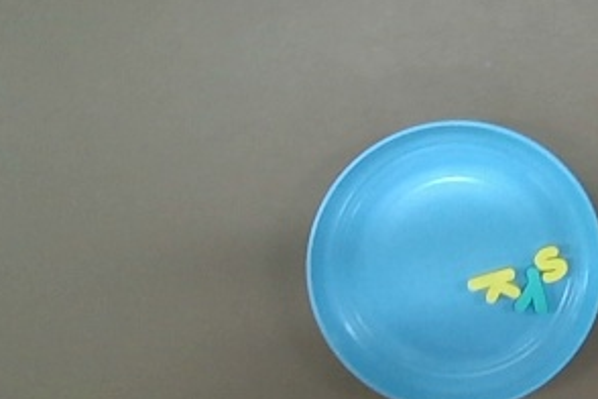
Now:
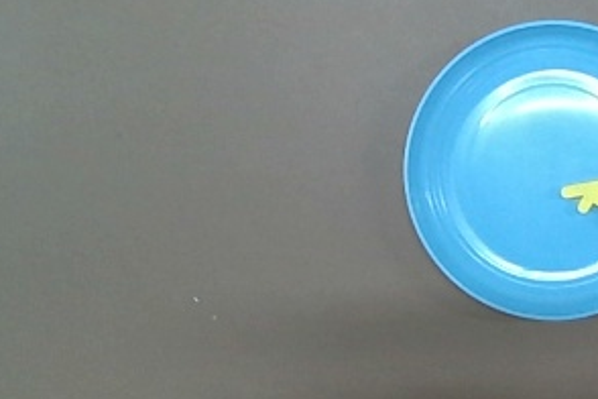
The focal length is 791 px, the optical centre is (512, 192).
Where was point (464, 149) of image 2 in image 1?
[368, 251]
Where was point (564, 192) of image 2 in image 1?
[471, 284]
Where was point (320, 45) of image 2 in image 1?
[207, 161]
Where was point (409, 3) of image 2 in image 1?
[295, 110]
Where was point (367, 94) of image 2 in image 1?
[261, 206]
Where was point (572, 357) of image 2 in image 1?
out of view
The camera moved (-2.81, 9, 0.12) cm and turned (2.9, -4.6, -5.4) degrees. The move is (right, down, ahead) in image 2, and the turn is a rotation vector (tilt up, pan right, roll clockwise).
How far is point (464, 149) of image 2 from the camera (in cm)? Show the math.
In image 1: (368, 251)
Lens distortion: small
Without the rotation = (368, 251) rotated by (-2.9, 4.6, 5.4) degrees = (425, 280)
Parallax in y = 280 - 149 = 131 px
Pixels from centre = 280 - 192 = 88 px
Depth = (focal length * move down - pixels from centre * move ahead) / parallax = (791 * 9 - 88 * 0.12) / 131 = (7119 - 10.56) / 131 = 7108.44 / 131 = 54.3 cm
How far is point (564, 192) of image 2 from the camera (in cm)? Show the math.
In image 1: (471, 284)
Lens distortion: small
Without the rotation = (471, 284) rotated by (-2.9, 4.6, 5.4) degrees = (524, 323)
Parallax in y = 323 - 192 = 131 px
Pixels from centre = 323 - 192 = 131 px
Depth = (focal length * move down - pixels from centre * move ahead) / parallax = (791 * 9 - 131 * 0.12) / 131 = (7119 - 15.72) / 131 = 7103.28 / 131 = 54.2 cm
